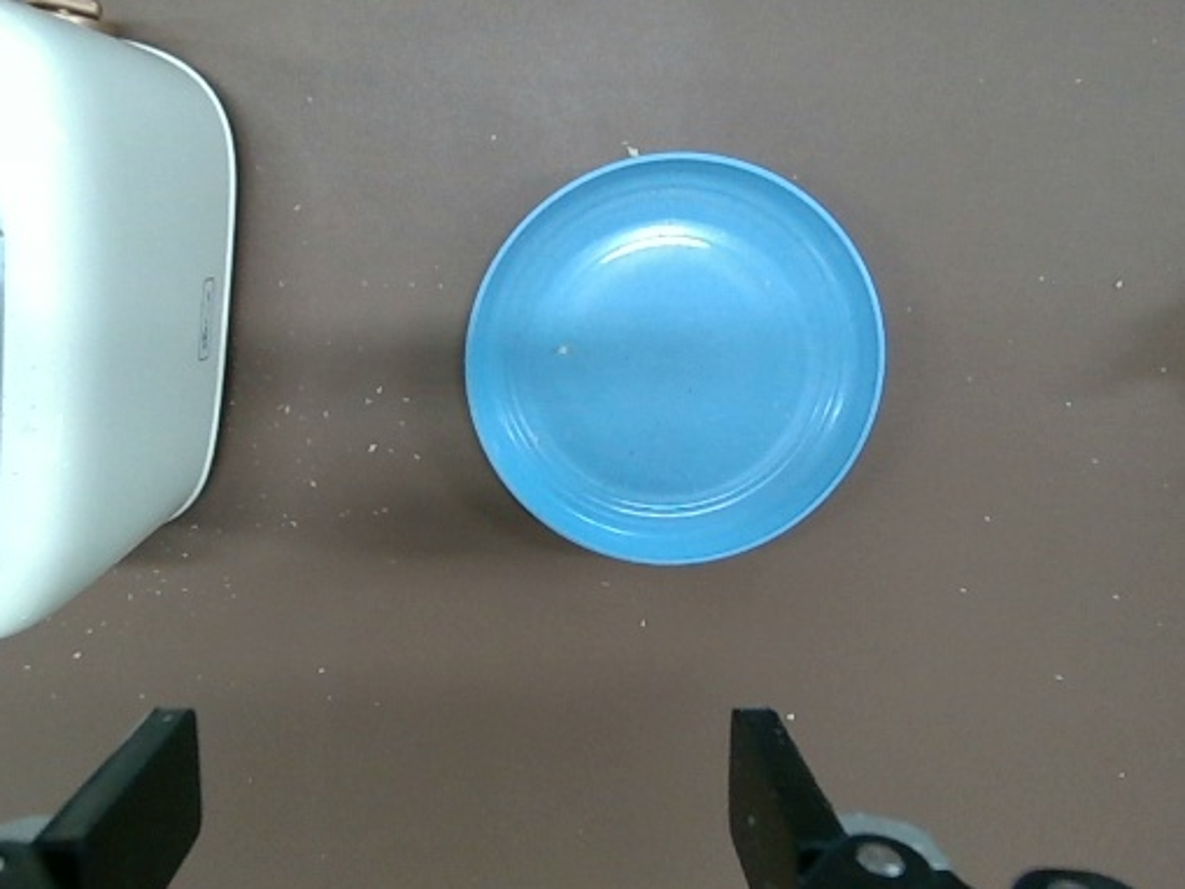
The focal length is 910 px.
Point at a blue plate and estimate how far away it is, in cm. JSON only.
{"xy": [673, 343], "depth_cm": 44.3}
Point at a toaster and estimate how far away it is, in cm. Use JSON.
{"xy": [22, 166], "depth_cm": 27.5}
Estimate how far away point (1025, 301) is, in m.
0.448
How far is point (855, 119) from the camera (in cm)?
43.0
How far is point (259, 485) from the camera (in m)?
0.463
